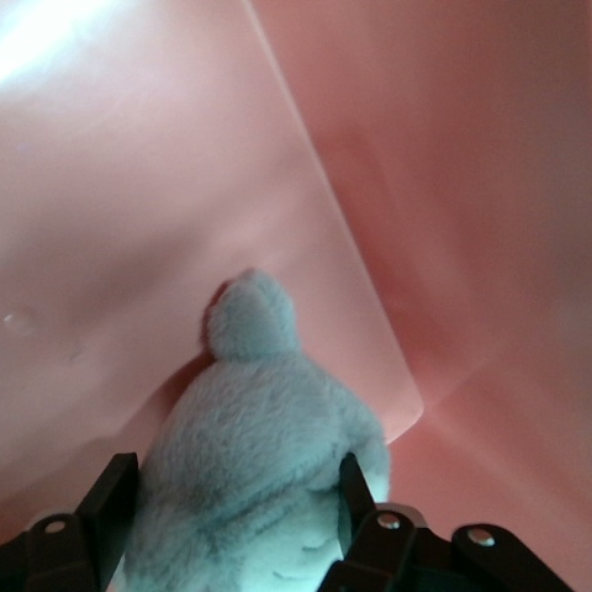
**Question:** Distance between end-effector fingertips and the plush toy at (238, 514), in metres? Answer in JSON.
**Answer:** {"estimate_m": 0.035}

